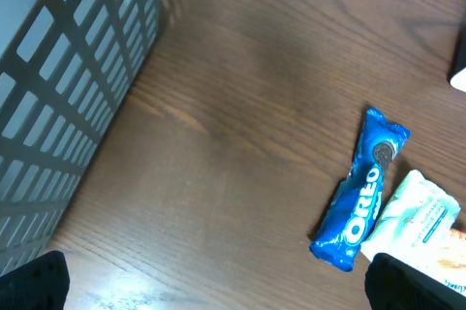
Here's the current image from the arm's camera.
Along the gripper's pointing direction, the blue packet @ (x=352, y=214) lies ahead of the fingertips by 21.0 centimetres.
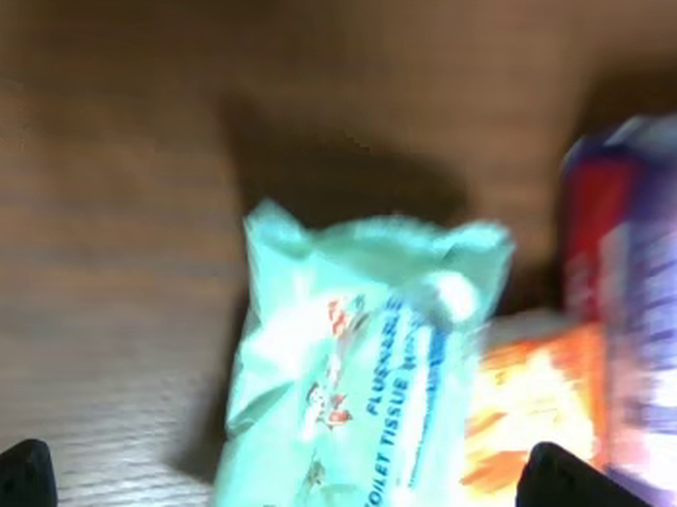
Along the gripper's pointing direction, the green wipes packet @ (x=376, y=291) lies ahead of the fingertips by 6.4 centimetres.
